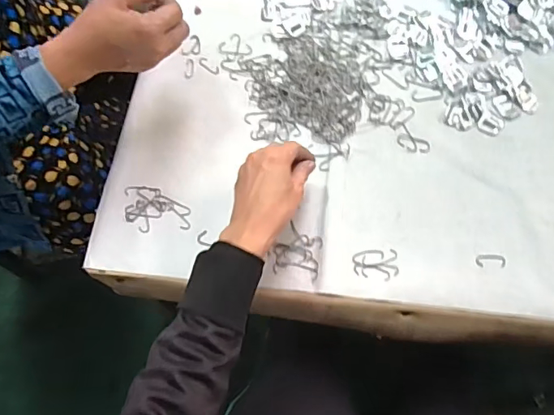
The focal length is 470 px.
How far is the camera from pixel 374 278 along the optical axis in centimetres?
52.1

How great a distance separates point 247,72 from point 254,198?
0.805ft

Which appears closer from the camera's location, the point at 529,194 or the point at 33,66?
the point at 33,66

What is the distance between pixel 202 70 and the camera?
24.50 inches

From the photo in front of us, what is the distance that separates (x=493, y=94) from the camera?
609mm

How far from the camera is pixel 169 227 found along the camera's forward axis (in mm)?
538

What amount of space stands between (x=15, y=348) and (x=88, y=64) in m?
1.124

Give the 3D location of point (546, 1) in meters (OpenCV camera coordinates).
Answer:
(0.380, -0.291, 0.653)

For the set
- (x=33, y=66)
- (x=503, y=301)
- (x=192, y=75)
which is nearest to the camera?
(x=33, y=66)

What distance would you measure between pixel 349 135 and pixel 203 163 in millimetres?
182

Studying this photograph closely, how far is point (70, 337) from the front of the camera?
52.01 inches

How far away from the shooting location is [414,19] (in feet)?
2.155

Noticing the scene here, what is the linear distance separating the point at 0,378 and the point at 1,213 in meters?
0.860

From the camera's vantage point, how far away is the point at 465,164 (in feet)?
1.895

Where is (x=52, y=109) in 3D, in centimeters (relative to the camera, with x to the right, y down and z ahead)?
(-22.2, -9.7, 47.3)

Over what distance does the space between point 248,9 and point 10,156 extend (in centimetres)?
37.8

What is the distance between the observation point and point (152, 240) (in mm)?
533

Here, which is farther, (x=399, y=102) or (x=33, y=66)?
(x=399, y=102)

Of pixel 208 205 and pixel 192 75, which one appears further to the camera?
pixel 192 75

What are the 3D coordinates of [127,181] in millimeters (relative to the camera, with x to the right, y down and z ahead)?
(-176, -30, 561)

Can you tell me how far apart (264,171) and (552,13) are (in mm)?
508

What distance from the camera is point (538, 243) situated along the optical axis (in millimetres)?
542

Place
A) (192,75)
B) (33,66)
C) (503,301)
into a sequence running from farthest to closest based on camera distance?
(192,75), (503,301), (33,66)
